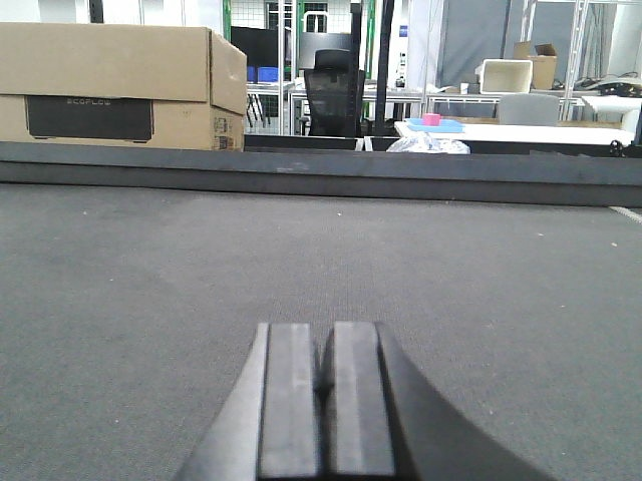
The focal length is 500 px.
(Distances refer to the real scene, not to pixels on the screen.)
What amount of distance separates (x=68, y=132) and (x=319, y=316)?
71.5 cm

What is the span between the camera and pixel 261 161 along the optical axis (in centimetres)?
93.1

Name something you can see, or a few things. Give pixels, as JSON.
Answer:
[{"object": "office chair", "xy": [331, 90]}, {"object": "white table", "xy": [523, 131]}]

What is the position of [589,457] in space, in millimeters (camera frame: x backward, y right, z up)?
(-319, 172, -149)

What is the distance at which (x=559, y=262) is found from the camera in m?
0.643

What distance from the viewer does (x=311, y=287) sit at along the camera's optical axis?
0.559 metres

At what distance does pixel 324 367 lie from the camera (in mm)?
99

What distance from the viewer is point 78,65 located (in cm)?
91.6

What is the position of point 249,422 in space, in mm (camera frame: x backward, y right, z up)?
(-85, -12, -34)

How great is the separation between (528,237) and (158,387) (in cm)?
55.9

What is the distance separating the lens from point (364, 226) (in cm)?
76.6

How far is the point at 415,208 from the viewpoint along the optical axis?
86.7 cm

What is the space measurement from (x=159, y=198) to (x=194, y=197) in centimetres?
5.9

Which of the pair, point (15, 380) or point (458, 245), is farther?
point (458, 245)

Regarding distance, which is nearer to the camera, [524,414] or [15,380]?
[524,414]

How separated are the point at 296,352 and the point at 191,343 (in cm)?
36.9

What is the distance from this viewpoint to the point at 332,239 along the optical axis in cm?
70.9

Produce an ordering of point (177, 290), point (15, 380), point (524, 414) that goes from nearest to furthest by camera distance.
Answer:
point (524, 414) < point (15, 380) < point (177, 290)
